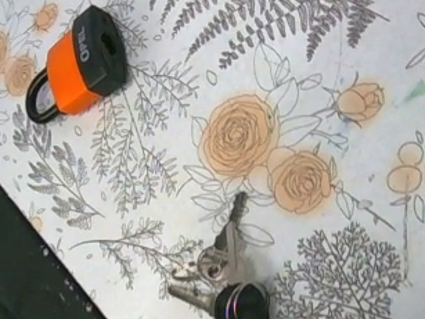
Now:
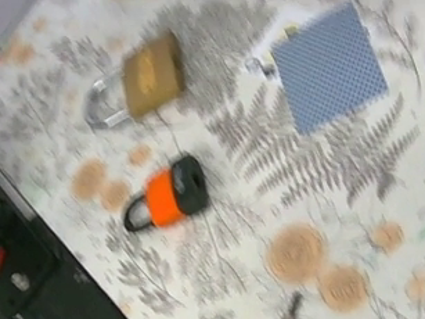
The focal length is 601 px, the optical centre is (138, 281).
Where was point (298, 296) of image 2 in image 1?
[242, 196]
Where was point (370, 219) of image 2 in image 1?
[338, 79]
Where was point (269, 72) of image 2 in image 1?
out of view
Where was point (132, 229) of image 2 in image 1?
[39, 118]
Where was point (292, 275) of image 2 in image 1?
[234, 166]
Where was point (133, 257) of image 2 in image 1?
[44, 155]
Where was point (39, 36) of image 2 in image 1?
out of view
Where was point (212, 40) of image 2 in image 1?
out of view
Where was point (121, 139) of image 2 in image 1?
out of view
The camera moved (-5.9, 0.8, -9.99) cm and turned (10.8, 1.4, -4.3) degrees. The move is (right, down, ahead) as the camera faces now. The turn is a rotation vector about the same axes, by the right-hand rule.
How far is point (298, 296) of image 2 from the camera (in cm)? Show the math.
Same point in image 1: (242, 196)
Lens distortion: small
Corrected for the turn = (242, 196) rotated by (-10.8, -1.4, 4.3) degrees = (228, 317)
Disparity in x = 228 - 298 = -70 px
Pixels from centre = 228 - 138 = 90 px
Depth = (focal length × move right - pixels from centre × move ahead) / disparity = (601 × (-5.9) - 90 × (-9.99)) / (-70) = (-3545.9 - (-899.1)) / (-70) = -2646.8 / (-70) = 37.8 cm
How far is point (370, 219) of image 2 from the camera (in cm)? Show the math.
Same point in image 1: (338, 79)
Lens distortion: small
Corrected for the turn = (338, 79) rotated by (-10.8, -1.4, 4.3) degrees = (324, 214)
Disparity in x = 324 - 370 = -46 px
Pixels from centre = 324 - 138 = 186 px
Depth = (focal length × move right - pixels from centre × move ahead) / disparity = (601 × (-5.9) - 186 × (-9.99)) / (-46) = (-3545.9 - (-1858.14)) / (-46) = -1687.76 / (-46) = 36.7 cm
